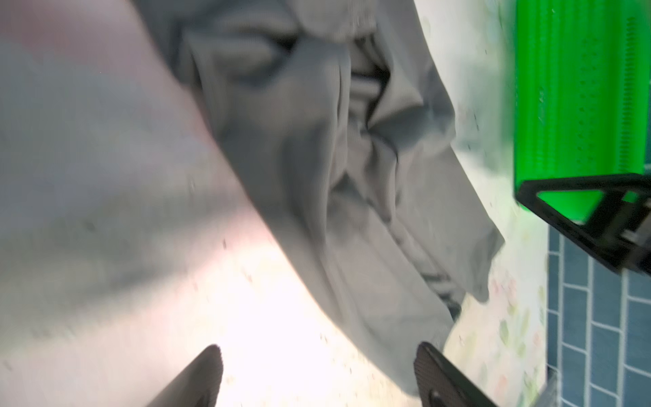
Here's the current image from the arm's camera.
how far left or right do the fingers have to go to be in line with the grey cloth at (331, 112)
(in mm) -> The TCP must translate sideways to align with the grey cloth, by 9 millimeters to the right.
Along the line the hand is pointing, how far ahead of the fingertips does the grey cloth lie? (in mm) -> The gripper's remaining advance to be level with the grey cloth is 81 millimeters.
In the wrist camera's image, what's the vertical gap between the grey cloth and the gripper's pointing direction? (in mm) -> To line the gripper up with the grey cloth in its own frame, it must move 80 millimeters up.
